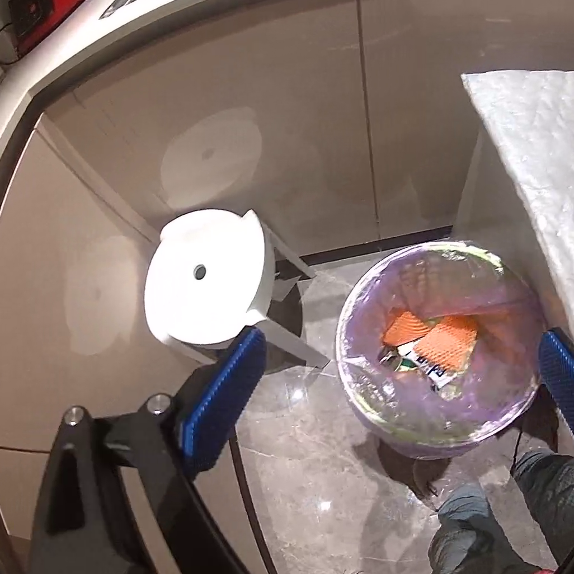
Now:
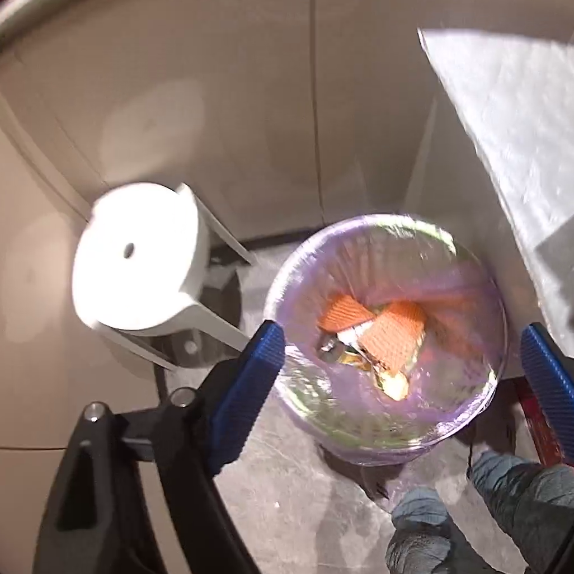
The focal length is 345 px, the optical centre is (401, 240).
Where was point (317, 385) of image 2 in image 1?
[383, 390]
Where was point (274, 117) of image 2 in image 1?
[332, 148]
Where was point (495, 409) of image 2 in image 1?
[539, 411]
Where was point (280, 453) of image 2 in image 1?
[336, 453]
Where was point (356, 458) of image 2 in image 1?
[413, 453]
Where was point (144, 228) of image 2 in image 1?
[213, 251]
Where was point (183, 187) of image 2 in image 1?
[250, 214]
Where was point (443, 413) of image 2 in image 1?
[490, 413]
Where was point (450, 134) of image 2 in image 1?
[495, 168]
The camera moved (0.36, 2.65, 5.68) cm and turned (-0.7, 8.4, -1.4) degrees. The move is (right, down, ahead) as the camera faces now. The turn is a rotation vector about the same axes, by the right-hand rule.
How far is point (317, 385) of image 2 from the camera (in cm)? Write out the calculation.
In image 1: (383, 390)
Lens distortion: too large to triangulate
Depth by eye ~ 33.4 cm
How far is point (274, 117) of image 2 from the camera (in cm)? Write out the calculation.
In image 1: (332, 148)
Lens distortion: too large to triangulate
Depth by eye ~ 52.4 cm
